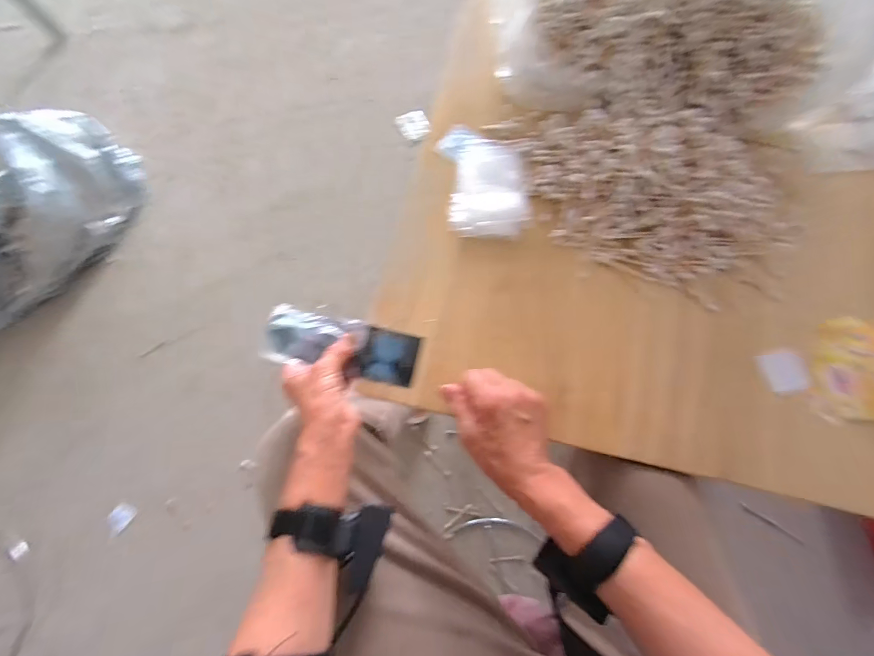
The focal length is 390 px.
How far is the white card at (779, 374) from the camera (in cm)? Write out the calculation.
Edges: (759, 371), (808, 371)
Real span ≈ 5.1 cm
Span in pixels = 808 - 759 = 49 px
Distance from the camera = focal length * real span / span in pixels = 390 * 5.1 / 49 = 40.6 cm
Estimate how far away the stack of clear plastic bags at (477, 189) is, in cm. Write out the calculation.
Edges: (466, 128), (466, 237)
Real span ≈ 13.7 cm
Span in pixels = 237 - 128 = 109 px
Distance from the camera = focal length * real span / span in pixels = 390 * 13.7 / 109 = 49.0 cm
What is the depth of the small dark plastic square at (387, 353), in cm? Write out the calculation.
Edges: (396, 331), (382, 383)
Real span ≈ 6.1 cm
Span in pixels = sqrt((396 - 382)^2 + (383 - 331)^2) = 54 px
Distance from the camera = focal length * real span / span in pixels = 390 * 6.1 / 54 = 44.1 cm
